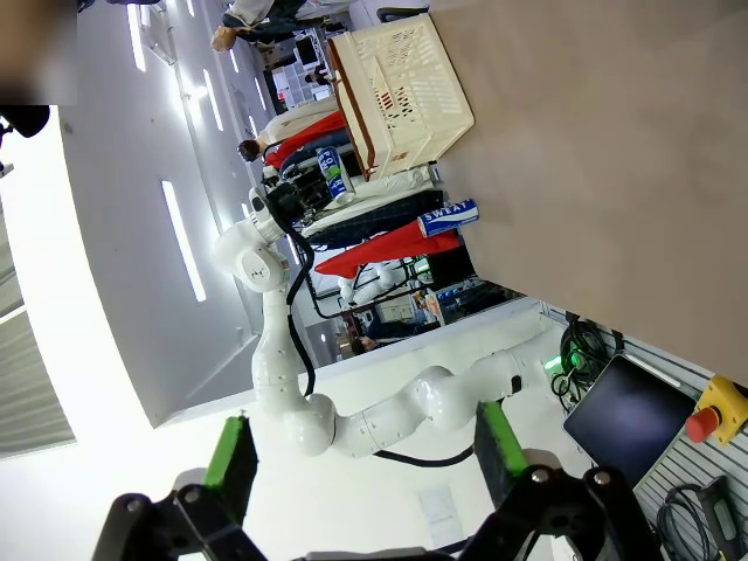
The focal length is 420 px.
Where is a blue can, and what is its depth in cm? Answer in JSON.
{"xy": [450, 217], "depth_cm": 91.4}
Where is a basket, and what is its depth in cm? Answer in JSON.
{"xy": [403, 82], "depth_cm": 70.1}
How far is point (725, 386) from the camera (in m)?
0.375
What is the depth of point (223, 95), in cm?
602.1
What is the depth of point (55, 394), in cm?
218.0
